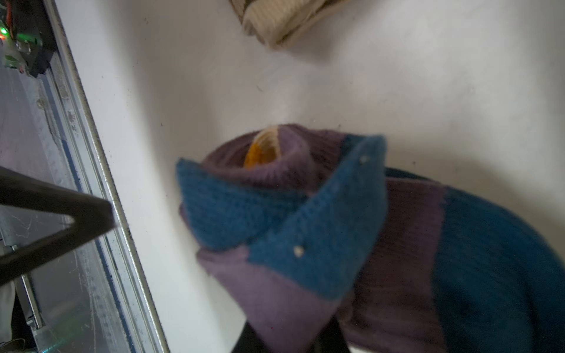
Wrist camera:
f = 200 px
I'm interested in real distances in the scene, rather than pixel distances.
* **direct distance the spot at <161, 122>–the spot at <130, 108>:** 1.7 inches
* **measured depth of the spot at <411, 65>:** 2.9 inches
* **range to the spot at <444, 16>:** 2.7 inches
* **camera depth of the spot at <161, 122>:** 5.9 inches
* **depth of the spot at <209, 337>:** 6.3 inches
